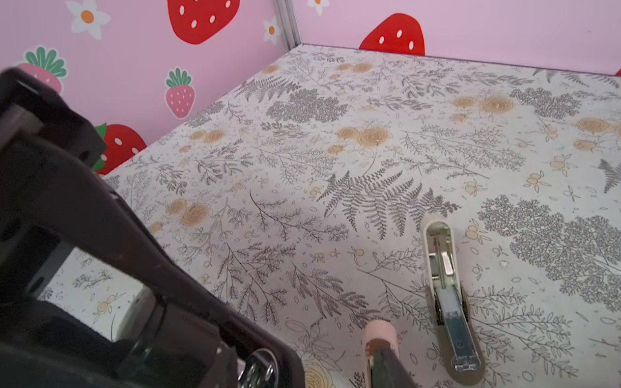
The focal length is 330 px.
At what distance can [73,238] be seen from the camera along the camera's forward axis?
10.2 centimetres

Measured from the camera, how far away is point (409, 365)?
258 millimetres

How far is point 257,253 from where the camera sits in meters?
0.370

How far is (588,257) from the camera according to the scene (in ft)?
0.930

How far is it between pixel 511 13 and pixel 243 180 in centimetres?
47.5

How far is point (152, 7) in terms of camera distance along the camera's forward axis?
0.594 meters

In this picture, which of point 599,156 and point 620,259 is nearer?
point 620,259

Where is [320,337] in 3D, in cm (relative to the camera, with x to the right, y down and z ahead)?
(0.8, 11.4, 28.9)

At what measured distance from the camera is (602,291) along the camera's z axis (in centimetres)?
26.3

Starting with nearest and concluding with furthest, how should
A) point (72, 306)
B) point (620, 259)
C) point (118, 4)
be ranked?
1. point (620, 259)
2. point (72, 306)
3. point (118, 4)

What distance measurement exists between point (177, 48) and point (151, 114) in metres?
0.136

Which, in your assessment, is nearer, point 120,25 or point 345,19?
point 120,25

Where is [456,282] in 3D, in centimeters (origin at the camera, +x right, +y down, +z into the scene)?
(11.4, 6.4, 26.3)

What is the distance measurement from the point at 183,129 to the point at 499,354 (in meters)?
0.580

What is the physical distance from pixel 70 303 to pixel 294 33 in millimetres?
707

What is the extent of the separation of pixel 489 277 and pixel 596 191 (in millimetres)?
145

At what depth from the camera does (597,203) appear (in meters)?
0.316

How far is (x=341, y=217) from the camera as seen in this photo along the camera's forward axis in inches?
14.84

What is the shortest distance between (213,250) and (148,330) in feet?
0.950

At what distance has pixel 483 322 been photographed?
26.7cm

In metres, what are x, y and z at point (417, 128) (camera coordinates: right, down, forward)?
(0.147, -0.085, 0.457)

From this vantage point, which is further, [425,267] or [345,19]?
[345,19]

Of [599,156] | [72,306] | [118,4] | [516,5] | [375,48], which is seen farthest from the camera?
[375,48]
